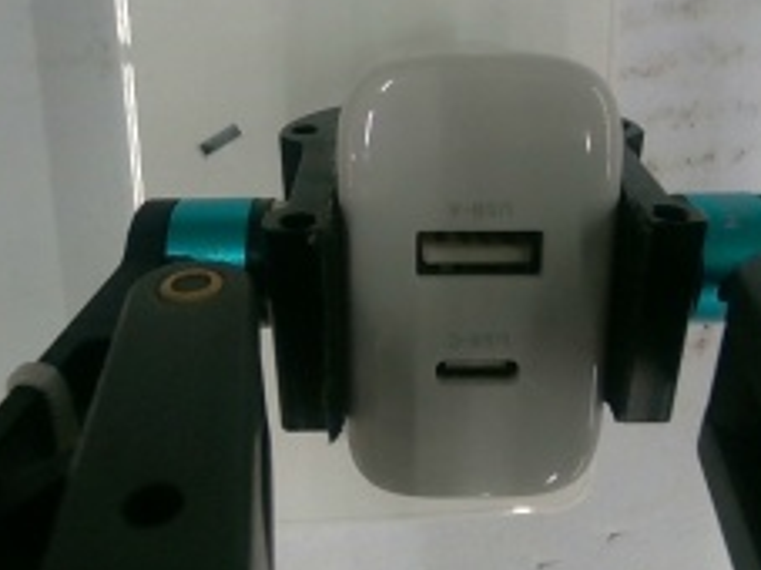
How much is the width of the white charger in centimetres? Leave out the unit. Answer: 3.2
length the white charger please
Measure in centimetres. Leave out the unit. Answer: 5.8
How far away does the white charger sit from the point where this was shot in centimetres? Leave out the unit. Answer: 8.5
